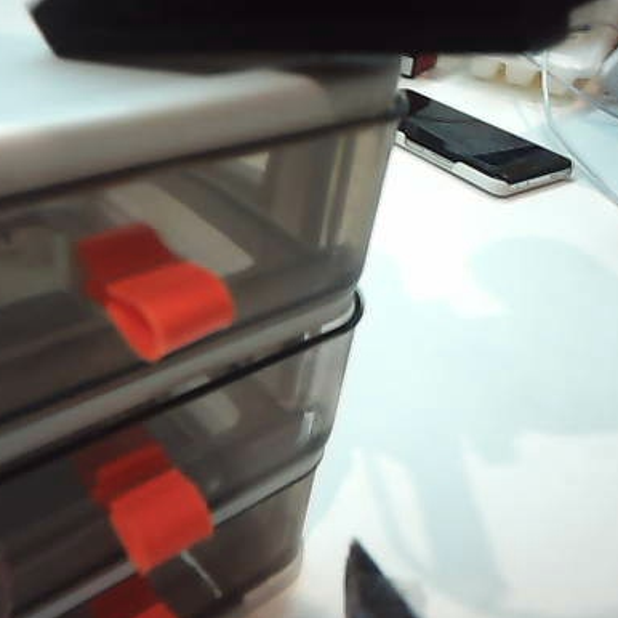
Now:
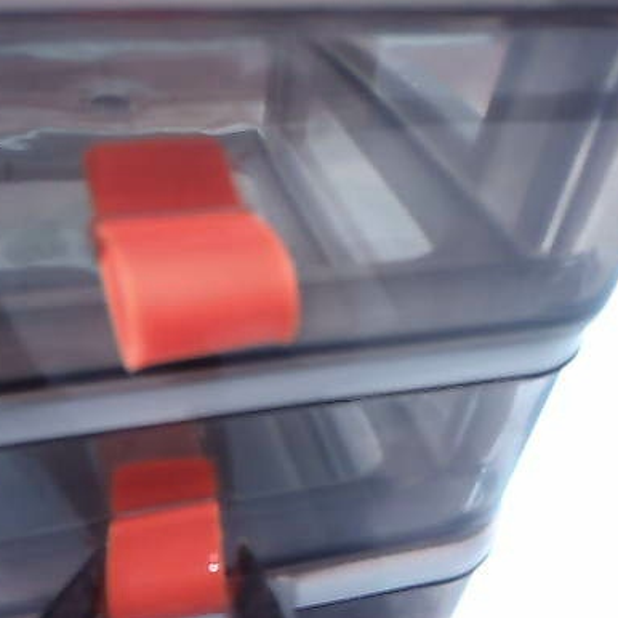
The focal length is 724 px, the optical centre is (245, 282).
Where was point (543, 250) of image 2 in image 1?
[321, 247]
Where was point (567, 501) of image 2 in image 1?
[357, 413]
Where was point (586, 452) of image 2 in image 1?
[361, 377]
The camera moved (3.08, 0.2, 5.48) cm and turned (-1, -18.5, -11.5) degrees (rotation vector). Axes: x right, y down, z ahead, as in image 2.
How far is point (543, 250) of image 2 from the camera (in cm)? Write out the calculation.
In image 1: (321, 247)
Lens distortion: small
Without the rotation = (321, 247) rotated by (1, 18.5, 11.5) degrees = (581, 273)
Disparity in x = 581 - 543 = 38 px
Pixels from centre = 581 - 245 = 336 px
Depth = (focal length * move right - pixels from centre * move ahead) / disparity = (724 * 3.08 - 336 * 5.48) / 38 = (2229.92 - 1841.28) / 38 = 388.64 / 38 = 10.2 cm
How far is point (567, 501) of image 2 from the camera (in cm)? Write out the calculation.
In image 1: (357, 413)
Lens distortion: small
Without the rotation = (357, 413) rotated by (1, 18.5, 11.5) degrees = (584, 460)
Disparity in y = 460 - 501 = -41 px
Pixels from centre = 460 - 282 = 178 px
Depth = (focal length * move down - pixels from centre * move ahead) / disparity = (724 * 0.2 - 178 * 5.48) / (-41) = (144.8 - 975.44) / (-41) = -830.64 / (-41) = 20.3 cm
